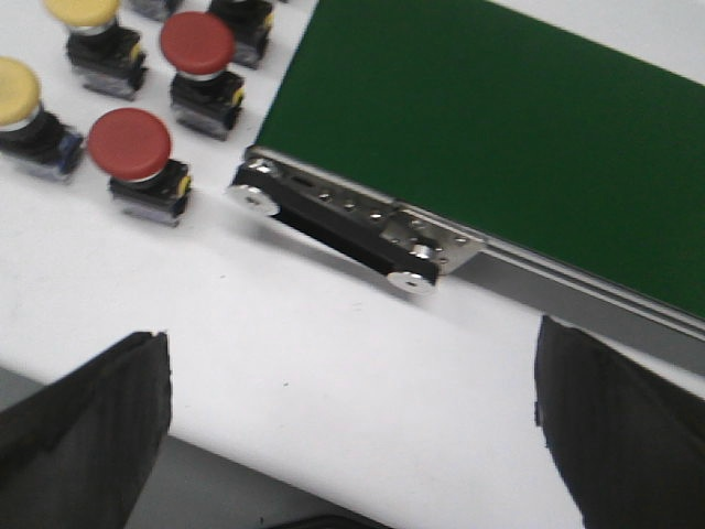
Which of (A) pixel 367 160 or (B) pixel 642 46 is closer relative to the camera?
(A) pixel 367 160

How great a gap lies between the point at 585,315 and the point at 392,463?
147 millimetres

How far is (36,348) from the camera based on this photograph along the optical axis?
29.2 centimetres

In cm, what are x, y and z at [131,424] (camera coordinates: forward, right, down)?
(9.5, -3.9, 3.2)

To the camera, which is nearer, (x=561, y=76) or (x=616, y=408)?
(x=616, y=408)

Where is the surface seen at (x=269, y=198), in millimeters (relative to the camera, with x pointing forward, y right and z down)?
(268, -42, -20)

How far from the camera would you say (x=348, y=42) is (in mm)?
305

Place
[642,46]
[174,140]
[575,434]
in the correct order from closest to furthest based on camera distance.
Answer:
[575,434], [174,140], [642,46]

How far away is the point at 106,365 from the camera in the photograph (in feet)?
0.292

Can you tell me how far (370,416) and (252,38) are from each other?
0.793 ft

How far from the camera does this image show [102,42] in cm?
30.4

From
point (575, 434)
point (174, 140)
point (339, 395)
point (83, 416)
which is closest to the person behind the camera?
point (83, 416)

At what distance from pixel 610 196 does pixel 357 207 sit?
14.0 centimetres

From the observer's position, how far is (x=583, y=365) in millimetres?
99

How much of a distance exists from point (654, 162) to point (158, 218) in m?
0.287

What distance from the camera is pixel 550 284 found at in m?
0.345

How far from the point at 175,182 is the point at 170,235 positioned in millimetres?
44

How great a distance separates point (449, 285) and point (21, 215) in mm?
258

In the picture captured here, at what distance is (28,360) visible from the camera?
0.290 meters

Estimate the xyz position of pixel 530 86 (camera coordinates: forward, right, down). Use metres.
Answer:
(0.315, 0.102, -0.089)

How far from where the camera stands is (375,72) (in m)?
0.301

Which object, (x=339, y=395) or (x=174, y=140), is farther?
(x=174, y=140)

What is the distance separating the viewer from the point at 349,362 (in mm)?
316
